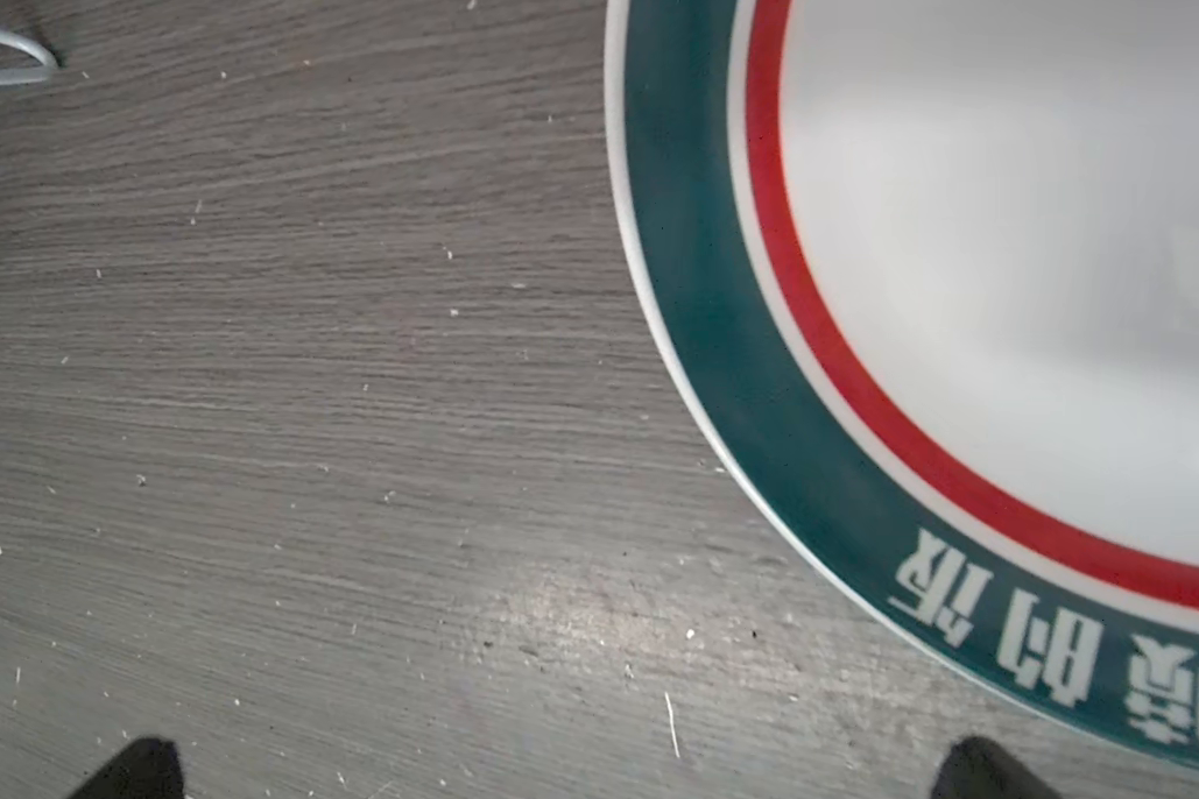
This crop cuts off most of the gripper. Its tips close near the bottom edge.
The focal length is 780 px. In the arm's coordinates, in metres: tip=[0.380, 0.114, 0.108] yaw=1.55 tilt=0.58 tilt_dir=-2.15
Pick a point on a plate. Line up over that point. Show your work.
Plate: pixel (1170, 42)
Where the gripper would land: (784, 510)
Offset right in the image ~ 0.057 m
Offset up in the image ~ 0.085 m
Image right, in the arm's axes = (cos(yaw), sin(yaw)) = (cos(1.55), sin(1.55)) = (0.021, 1.000)
Image up, in the arm's axes = (-sin(yaw), cos(yaw)) = (-1.000, 0.021)
Move = offset right * image right + offset up * image up = 0.057 * (0.021, 1.000) + 0.085 * (-1.000, 0.021) = (-0.084, 0.059) m
Goal = tip + move = (0.380, 0.114) + (-0.084, 0.059) = (0.296, 0.173) m
Distance to move = sqrt((-0.084)**2 + 0.059**2) = 0.103 m
Already lined up (within 0.02 m)? 0.103 >= 0.02, so no
